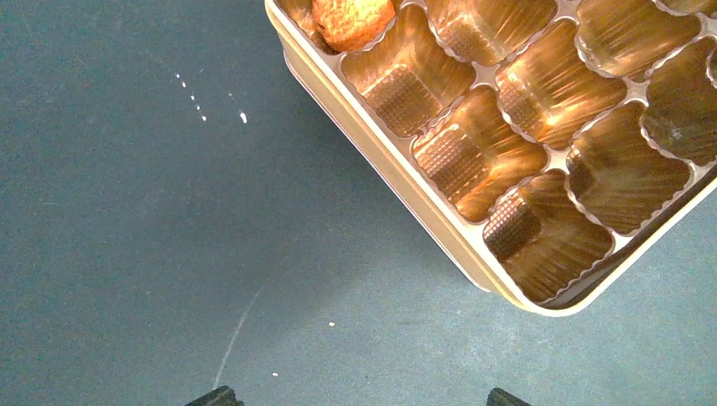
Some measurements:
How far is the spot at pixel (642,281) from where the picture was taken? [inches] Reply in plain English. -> It's roughly 8 inches from the lens.
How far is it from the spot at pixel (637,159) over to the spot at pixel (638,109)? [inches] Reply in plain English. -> Looks like 1 inch.
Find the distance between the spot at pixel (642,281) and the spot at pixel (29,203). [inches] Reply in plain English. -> 13 inches or so.
